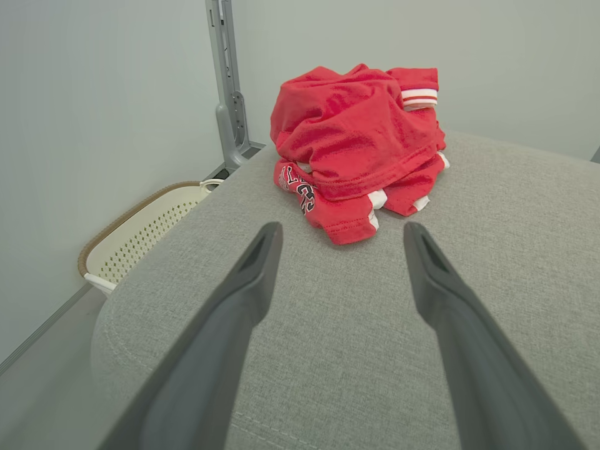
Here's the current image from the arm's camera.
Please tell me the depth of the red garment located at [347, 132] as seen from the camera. 27.9 cm
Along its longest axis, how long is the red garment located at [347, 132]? 19.0 cm
